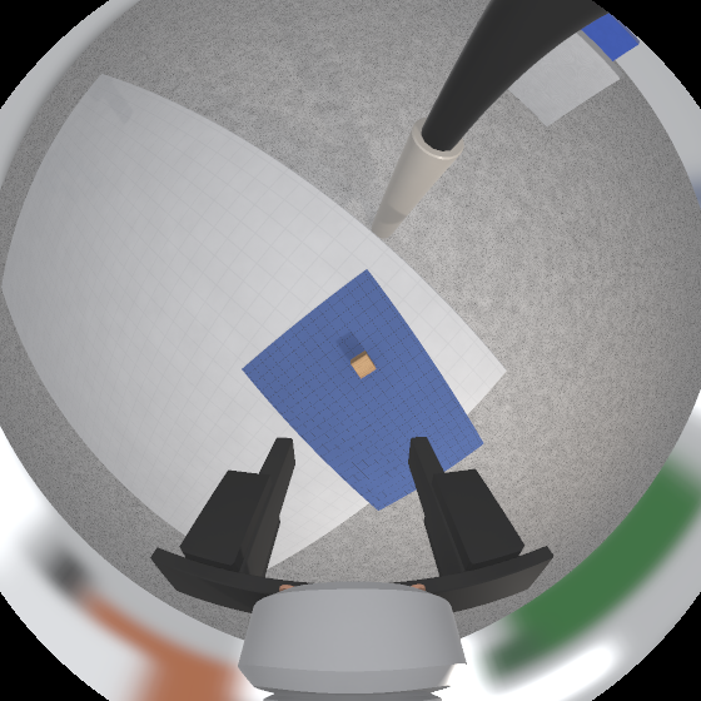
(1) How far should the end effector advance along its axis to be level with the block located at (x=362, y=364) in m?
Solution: 0.238 m
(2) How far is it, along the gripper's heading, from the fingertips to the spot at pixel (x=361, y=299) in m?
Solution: 0.264 m
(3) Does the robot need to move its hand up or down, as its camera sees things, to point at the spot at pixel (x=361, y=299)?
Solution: up
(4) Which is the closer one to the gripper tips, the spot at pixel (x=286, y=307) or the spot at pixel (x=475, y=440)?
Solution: the spot at pixel (x=286, y=307)
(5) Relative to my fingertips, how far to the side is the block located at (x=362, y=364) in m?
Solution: 0.016 m right
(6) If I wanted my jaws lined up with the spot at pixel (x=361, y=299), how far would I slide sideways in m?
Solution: 0.015 m right
